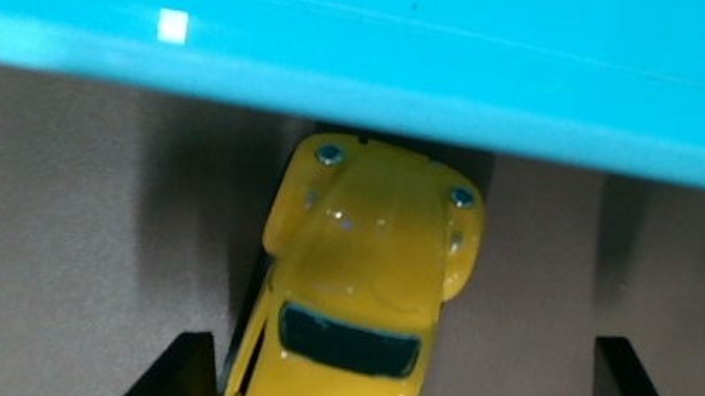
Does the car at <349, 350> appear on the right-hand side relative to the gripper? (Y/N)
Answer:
N.
